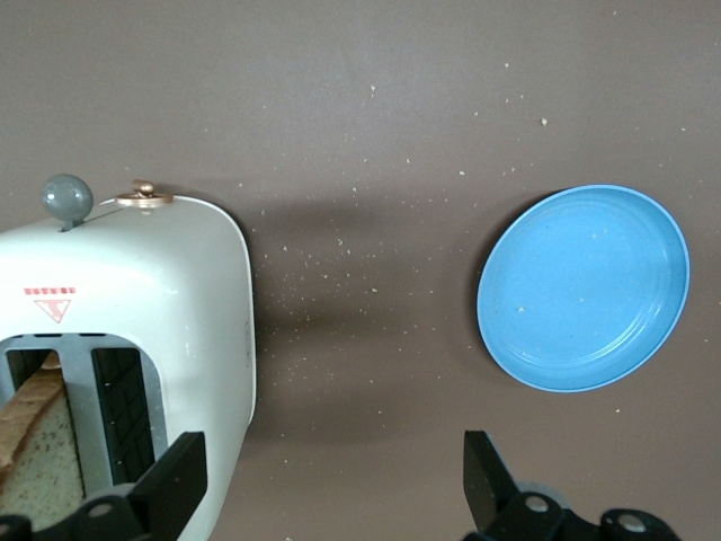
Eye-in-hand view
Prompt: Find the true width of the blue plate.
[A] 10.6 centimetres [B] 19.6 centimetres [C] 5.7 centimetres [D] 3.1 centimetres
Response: [B] 19.6 centimetres

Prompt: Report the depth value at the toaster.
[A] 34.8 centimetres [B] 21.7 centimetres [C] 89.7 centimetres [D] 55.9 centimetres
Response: [B] 21.7 centimetres

